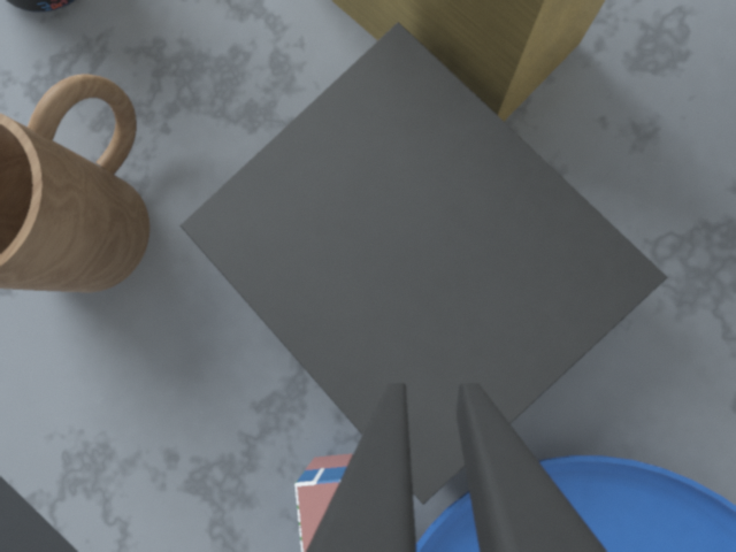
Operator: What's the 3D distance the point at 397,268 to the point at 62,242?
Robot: 0.142 m
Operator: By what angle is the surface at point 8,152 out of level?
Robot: 89 deg
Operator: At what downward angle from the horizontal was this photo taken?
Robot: 82 deg
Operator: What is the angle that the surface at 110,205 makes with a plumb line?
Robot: 2 deg
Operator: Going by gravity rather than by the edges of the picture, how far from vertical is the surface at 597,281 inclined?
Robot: 90 deg
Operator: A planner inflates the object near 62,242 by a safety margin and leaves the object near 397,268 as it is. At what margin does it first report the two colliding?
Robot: 0.041 m
